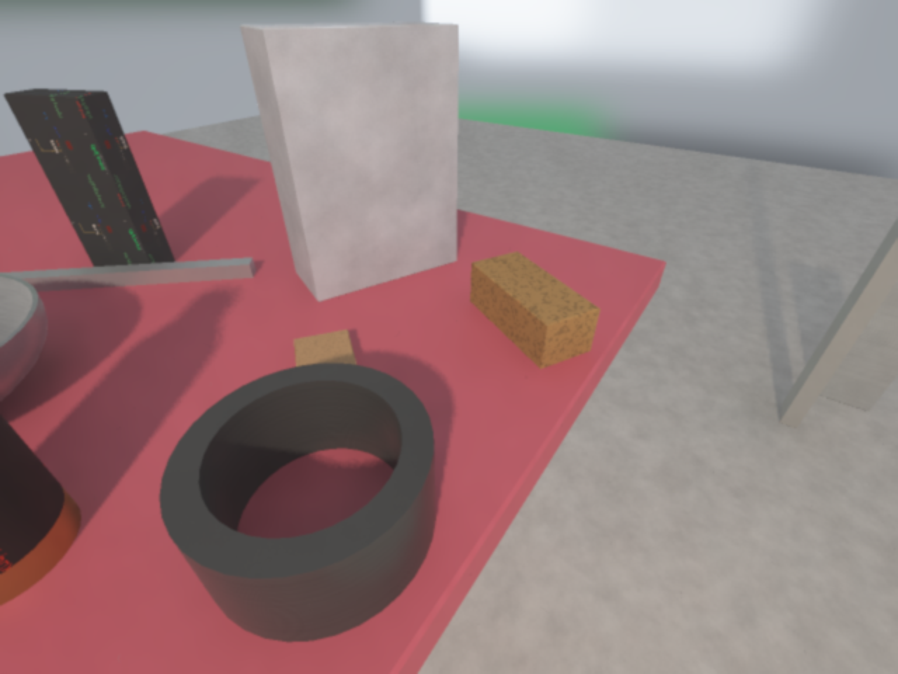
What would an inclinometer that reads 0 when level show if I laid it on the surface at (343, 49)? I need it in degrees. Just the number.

90

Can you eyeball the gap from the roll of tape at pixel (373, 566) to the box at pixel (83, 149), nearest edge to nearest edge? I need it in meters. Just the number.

0.249

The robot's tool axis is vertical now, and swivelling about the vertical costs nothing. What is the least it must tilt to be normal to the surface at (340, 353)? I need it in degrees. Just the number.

0

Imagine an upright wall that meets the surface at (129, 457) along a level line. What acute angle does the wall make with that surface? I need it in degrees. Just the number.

90

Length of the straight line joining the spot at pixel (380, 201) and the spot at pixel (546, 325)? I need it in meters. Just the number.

0.160

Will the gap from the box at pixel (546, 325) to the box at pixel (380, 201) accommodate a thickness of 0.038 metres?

Yes.

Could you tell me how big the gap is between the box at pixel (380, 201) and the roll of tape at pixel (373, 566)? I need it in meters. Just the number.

0.136

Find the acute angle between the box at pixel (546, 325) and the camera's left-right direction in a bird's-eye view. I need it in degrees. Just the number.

63

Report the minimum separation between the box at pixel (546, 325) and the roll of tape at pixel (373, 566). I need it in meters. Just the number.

0.102

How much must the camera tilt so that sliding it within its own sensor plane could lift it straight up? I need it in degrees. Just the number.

37

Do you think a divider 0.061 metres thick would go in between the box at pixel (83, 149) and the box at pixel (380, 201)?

Yes.

